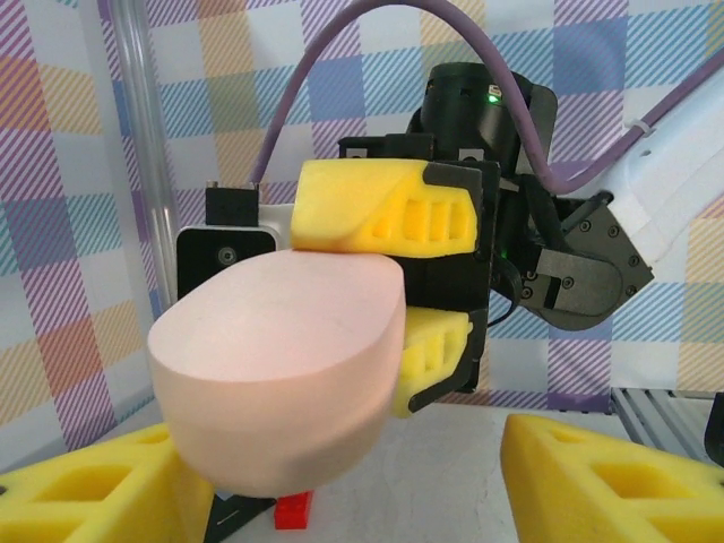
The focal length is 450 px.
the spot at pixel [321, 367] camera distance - 6 centimetres
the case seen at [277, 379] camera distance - 6 centimetres
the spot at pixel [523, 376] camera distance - 70 centimetres
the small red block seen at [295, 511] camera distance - 44 centimetres
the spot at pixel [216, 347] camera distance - 7 centimetres
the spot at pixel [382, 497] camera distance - 48 centimetres
